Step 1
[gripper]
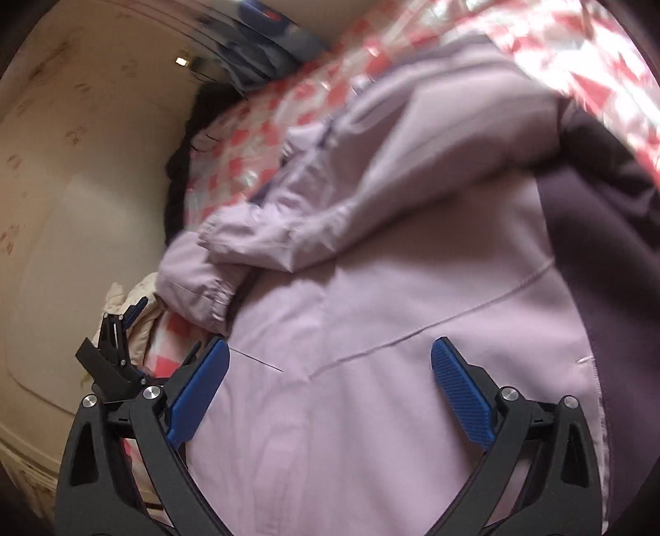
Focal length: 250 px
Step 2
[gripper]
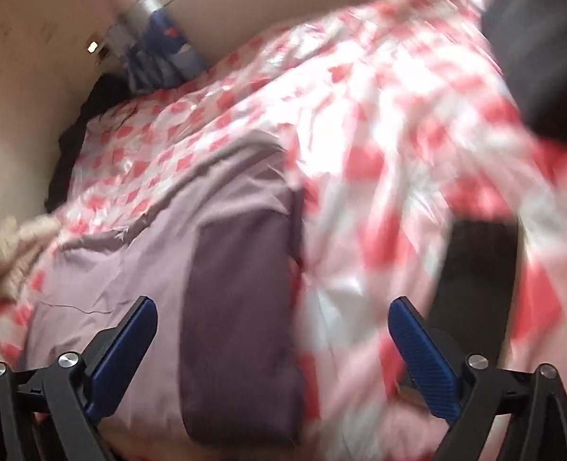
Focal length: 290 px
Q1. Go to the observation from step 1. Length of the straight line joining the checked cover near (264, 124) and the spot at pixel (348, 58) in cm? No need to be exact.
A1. Around 32 centimetres.

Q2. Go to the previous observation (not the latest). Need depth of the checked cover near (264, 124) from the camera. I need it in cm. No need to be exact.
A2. Close to 66 centimetres.

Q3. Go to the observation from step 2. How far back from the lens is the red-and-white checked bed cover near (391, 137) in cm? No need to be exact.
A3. Its depth is about 33 centimetres.

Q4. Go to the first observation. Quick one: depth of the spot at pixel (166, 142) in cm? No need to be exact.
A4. Around 88 centimetres.

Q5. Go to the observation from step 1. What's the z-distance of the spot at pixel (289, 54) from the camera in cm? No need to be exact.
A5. Depth: 64 centimetres.

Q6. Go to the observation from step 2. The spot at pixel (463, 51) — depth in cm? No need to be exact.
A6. Estimated at 42 centimetres.

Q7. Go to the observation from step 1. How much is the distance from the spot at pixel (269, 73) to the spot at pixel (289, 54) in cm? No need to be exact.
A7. I'd say 11 centimetres.

